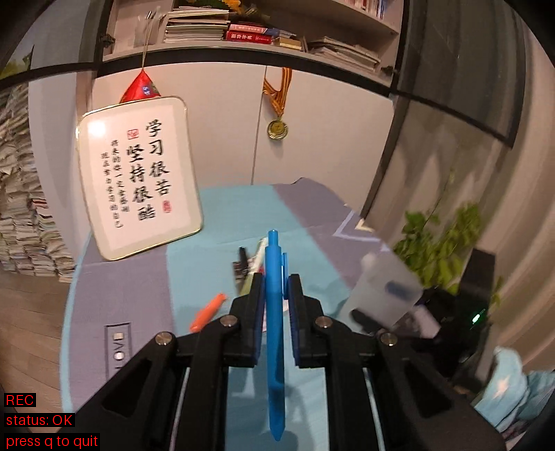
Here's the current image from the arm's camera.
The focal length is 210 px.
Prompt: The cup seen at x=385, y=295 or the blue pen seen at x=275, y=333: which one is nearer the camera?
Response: the blue pen

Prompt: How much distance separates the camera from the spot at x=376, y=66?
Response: approx. 63.7 cm

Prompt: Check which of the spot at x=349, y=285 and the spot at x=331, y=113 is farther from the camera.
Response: the spot at x=331, y=113

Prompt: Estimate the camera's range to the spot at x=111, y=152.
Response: approx. 23.4 cm

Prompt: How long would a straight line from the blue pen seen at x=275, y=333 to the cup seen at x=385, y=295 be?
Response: approx. 13.2 cm

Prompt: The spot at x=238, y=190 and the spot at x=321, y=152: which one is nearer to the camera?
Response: the spot at x=238, y=190

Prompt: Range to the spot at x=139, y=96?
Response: approx. 35.3 cm

